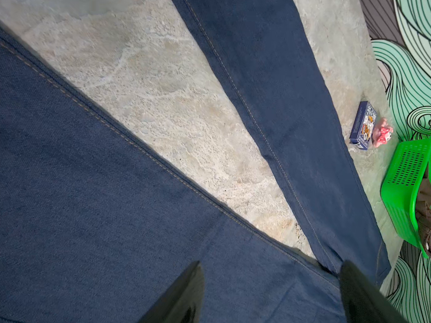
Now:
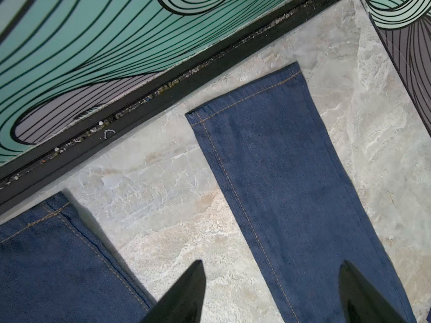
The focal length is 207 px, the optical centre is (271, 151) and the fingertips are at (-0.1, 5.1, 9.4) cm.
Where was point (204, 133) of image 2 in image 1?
out of view
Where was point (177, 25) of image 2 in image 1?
out of view
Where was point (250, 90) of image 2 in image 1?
out of view
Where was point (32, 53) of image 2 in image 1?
out of view
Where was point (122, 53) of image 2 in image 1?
out of view
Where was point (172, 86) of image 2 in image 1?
out of view
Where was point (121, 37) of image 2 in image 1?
out of view
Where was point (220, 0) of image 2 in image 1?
out of view
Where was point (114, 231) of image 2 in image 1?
[0, 4]
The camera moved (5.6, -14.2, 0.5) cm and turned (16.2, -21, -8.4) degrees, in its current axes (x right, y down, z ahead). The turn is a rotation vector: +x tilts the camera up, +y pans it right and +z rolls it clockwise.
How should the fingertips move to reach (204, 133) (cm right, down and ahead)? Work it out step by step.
In image 1: out of view, so can't triangulate
Estimated depth ≈ 24.5 cm
Right of the camera = (x - centre x) * depth / focal length = (204 - 271) * 24.5 / 207 = -7.9 cm
Down from the camera = (y - centre y) * depth / focal length = (133 - 151) * 24.5 / 207 = -2.1 cm
From the fingertips = (right, down, depth) - fingertips = (-7.9, -2.1, 24.5) - (-0.1, 5.1, 9.4) = (-7.8, -7.2, 15.1) cm
Would the fingertips close on that exact spot? no
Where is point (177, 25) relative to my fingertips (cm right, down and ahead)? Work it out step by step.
In image 1: out of view, so can't triangulate
Estimated depth ≈ 22.0 cm
Right of the camera ≈ -10.0 cm
Down from the camera ≈ -12.5 cm
From the fingertips = (right, down, depth) - fingertips = (-10.0, -12.5, 22.0) - (-0.1, 5.1, 9.4) = (-9.9, -17.6, 12.6) cm
Would the fingertips close on that exact spot? no
